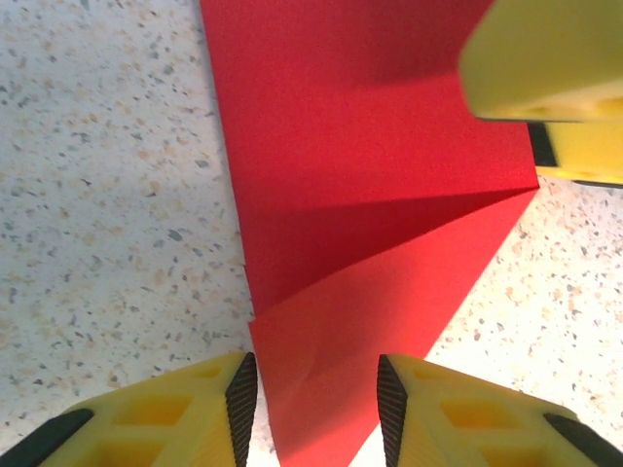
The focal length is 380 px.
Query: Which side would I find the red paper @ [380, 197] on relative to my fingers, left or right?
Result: Right.
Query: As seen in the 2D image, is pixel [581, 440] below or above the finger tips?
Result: Below.
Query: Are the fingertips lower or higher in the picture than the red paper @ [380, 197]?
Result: Lower.
